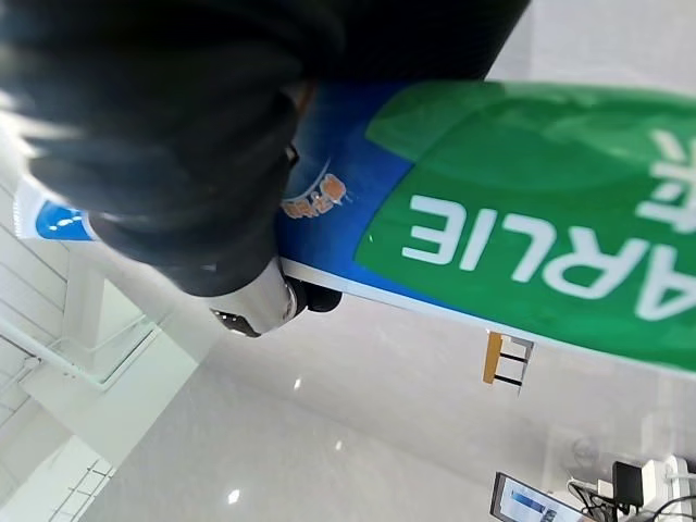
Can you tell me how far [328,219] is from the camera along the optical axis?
9.5cm

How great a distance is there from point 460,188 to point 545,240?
0.023 meters

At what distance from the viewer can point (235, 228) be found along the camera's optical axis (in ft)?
0.231

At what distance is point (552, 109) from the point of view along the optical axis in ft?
0.229

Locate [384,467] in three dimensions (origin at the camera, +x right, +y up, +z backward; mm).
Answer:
(226, -820, -1471)

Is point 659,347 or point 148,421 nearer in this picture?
point 659,347

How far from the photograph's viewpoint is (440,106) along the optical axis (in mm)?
79

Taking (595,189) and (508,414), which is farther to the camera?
(508,414)

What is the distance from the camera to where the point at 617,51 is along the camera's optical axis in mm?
285

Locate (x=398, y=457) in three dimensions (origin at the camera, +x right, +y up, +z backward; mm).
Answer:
(288, -780, -1475)

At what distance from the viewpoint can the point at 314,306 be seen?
11.7 cm

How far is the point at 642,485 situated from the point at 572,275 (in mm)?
841

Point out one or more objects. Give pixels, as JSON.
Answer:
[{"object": "tube", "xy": [521, 249]}]

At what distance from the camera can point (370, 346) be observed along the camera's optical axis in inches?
35.11

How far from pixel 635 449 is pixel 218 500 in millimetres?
1585

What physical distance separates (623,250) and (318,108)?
77mm

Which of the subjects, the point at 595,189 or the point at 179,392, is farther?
the point at 179,392

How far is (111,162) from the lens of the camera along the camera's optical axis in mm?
54
